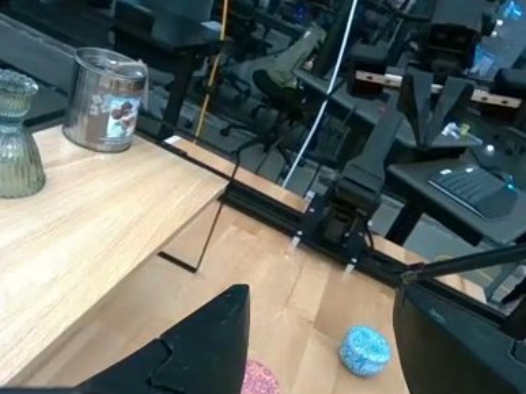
**Starting from the middle of the photo, should the arm slide right or left to touch the blue patterned holder at pixel (364, 351)?**
right

**To centre the blue patterned holder at pixel (364, 351) in the photo, should the camera be panned left or right?**
right

